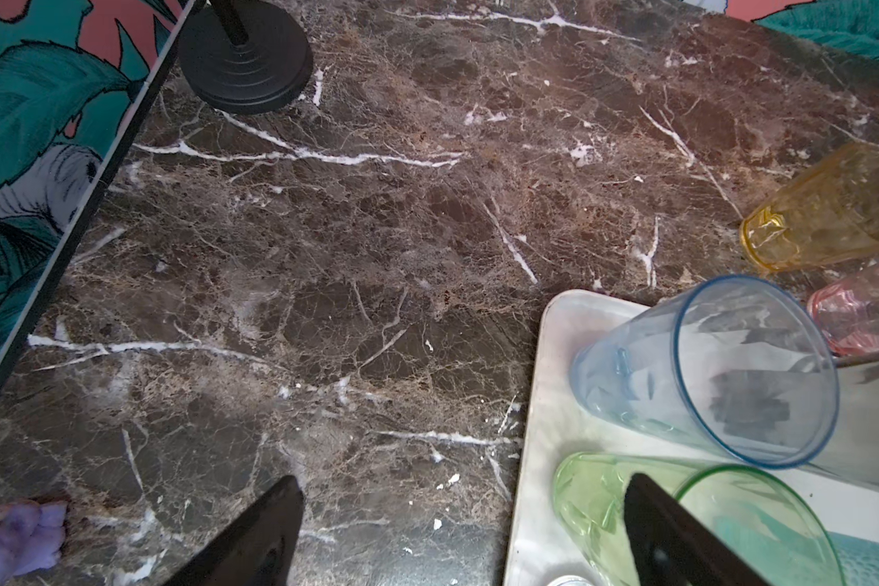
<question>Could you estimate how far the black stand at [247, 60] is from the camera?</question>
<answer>The depth is 311mm.</answer>
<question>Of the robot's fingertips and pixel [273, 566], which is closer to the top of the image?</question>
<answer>The robot's fingertips are closer to the top edge than pixel [273, 566].</answer>
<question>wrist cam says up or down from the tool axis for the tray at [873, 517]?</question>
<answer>Looks like down.</answer>
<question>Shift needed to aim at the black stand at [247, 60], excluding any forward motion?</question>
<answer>190mm left and 121mm up in the gripper's own frame.</answer>
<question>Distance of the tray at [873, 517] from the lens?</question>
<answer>295mm from the camera.</answer>
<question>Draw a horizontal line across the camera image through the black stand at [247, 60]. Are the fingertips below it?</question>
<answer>Yes.</answer>
